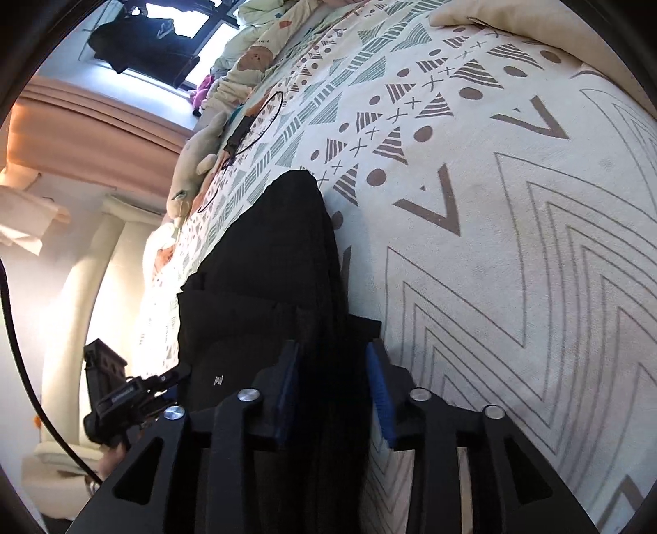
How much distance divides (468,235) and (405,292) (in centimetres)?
4.3

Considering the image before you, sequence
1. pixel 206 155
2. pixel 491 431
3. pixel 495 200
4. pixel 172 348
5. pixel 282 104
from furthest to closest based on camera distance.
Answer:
pixel 206 155 > pixel 172 348 > pixel 282 104 > pixel 495 200 > pixel 491 431

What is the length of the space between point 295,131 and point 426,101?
0.252 meters

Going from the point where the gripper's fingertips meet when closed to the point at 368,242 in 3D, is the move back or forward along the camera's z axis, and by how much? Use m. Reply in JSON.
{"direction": "forward", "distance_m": 0.026}

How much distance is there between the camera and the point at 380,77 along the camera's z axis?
0.703 ft

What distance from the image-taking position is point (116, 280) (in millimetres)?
1099

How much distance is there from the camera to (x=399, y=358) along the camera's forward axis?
0.120m

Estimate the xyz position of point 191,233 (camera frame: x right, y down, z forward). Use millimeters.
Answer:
(-469, -164, 738)

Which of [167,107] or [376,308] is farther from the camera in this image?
[167,107]

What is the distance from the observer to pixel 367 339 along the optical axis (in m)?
0.135

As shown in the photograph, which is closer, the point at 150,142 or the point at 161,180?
the point at 150,142

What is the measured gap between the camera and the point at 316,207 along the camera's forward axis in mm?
178

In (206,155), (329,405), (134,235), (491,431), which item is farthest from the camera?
(134,235)

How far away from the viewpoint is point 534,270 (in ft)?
0.254

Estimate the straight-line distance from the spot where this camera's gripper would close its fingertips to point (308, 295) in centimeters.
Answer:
3.8

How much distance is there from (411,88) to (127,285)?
161.4 cm

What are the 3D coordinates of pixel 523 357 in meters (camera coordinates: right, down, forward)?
(0.074, 0.029, 0.075)

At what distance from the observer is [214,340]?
198mm

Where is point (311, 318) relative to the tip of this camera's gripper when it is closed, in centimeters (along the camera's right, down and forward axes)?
(-1.3, -1.7, 1.1)

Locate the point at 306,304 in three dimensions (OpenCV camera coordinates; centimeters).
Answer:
(-1.5, 1.2, 14.8)

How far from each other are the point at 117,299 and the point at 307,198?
1.488 m

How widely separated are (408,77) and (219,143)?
1.250 metres

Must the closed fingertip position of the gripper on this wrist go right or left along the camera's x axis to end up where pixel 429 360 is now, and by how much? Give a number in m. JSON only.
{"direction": "right", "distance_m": 0.044}

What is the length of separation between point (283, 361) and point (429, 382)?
0.216 ft

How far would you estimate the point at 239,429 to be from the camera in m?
0.060

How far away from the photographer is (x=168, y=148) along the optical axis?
1181 millimetres

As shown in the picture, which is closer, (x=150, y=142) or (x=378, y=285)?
(x=378, y=285)
